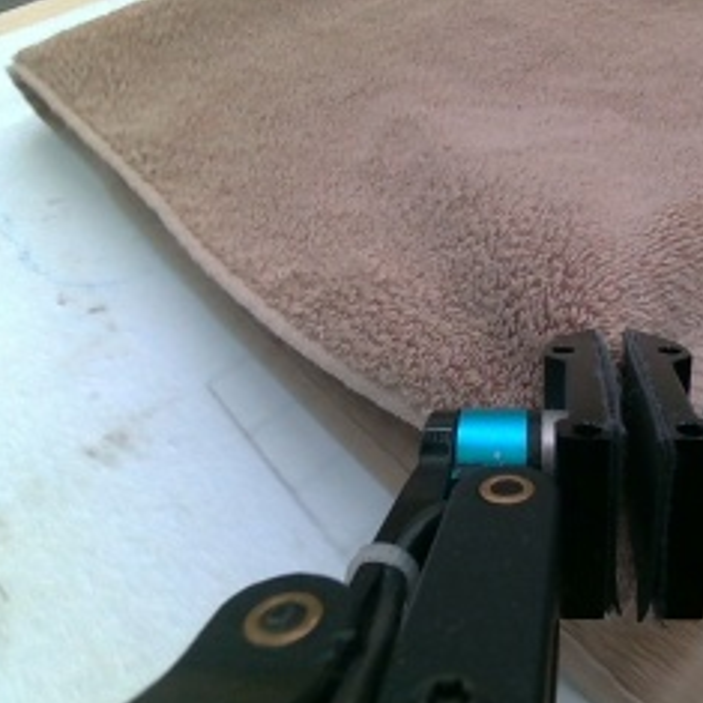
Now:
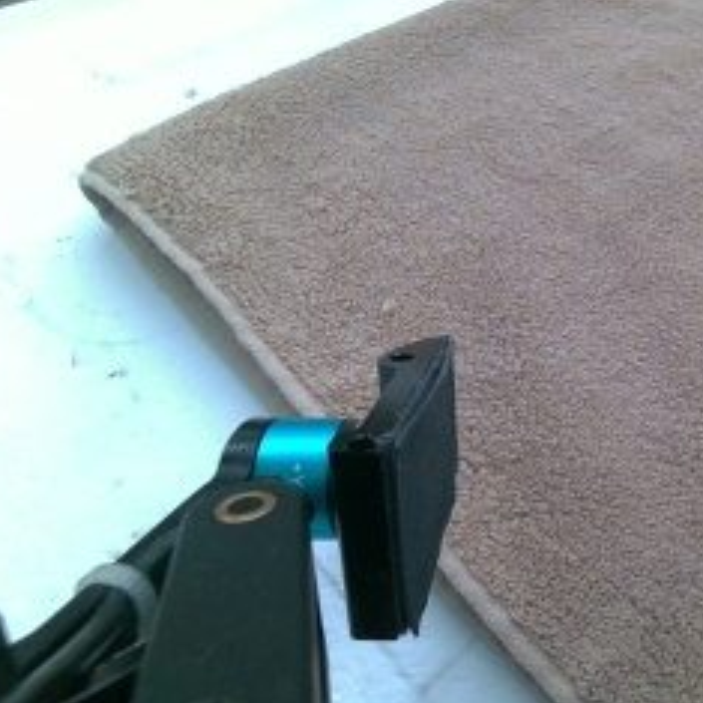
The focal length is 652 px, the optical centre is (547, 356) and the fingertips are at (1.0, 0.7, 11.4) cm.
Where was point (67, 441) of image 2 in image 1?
[53, 364]
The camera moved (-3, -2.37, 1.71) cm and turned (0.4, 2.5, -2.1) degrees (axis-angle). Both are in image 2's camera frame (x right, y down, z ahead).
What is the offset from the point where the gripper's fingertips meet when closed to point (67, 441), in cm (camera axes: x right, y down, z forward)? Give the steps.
Match in image 1: (53, 364)
Lens distortion: small
Without the rotation = (53, 364) rotated by (-0.4, -2.5, 2.1) degrees = (7, 350)
Shift in y = 350 - 441 = -91 px
Pixels from centre = 350 - 356 = -6 px
Depth = (focal length * move down - pixels from centre * move ahead) / shift = (652 * (-2.37) - (-6) * 1.71) / (-91) = (-1545.24 - (-10.26)) / (-91) = -1534.98 / (-91) = 16.9 cm
Right of the camera ≈ -12.6 cm
Down from the camera ≈ 2.2 cm
Offset = (right, down, depth) - fingertips = (-12.6, 2.2, 16.9) - (1.0, 0.7, 11.4) = (-13.6, 1.5, 5.5) cm
Between the fingers? no
